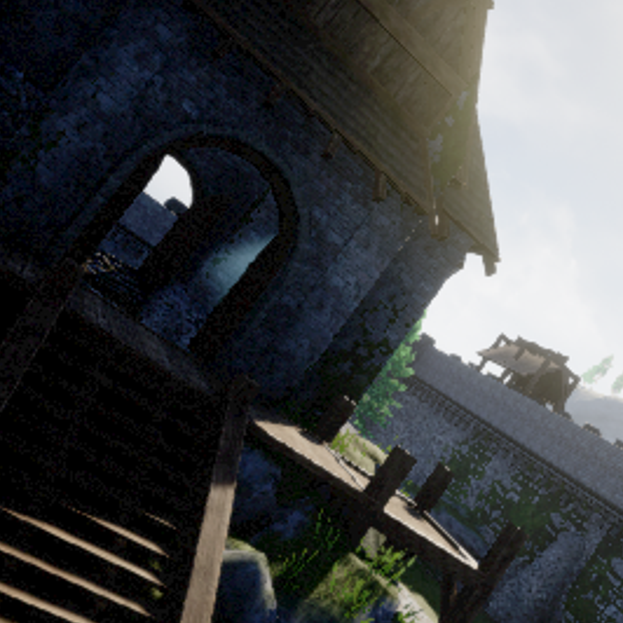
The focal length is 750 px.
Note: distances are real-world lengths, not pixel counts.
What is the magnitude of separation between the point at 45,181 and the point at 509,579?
3281 centimetres

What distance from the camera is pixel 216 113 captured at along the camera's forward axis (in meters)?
13.4

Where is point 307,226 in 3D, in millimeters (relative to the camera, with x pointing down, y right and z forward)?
(-1610, 31, 13952)

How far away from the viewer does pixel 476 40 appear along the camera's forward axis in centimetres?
1439

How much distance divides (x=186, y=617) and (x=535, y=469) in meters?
35.0

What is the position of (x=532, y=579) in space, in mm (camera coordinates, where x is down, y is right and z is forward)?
(12637, 10641, 34810)

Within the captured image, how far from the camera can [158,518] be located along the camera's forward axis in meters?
9.49

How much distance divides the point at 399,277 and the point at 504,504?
27106 millimetres

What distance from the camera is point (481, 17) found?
1431cm

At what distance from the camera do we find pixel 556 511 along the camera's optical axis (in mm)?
37691

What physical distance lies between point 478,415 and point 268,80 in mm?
36771

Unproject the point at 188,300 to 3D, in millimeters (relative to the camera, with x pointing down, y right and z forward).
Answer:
(-368, -3278, 22123)

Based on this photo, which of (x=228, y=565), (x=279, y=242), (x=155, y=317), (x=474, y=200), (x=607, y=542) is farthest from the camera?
(x=607, y=542)

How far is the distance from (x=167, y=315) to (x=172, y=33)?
10128 millimetres

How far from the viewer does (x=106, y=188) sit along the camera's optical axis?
1291 centimetres

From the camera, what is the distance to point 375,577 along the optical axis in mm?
11812

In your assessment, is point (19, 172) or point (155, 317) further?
point (155, 317)

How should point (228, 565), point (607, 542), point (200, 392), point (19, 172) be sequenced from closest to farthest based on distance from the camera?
point (228, 565) < point (200, 392) < point (19, 172) < point (607, 542)

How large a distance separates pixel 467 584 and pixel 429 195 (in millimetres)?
7217

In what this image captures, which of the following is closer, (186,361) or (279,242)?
(186,361)

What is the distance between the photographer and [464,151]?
1475cm

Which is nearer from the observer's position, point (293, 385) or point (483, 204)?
point (293, 385)

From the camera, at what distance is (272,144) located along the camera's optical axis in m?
13.7
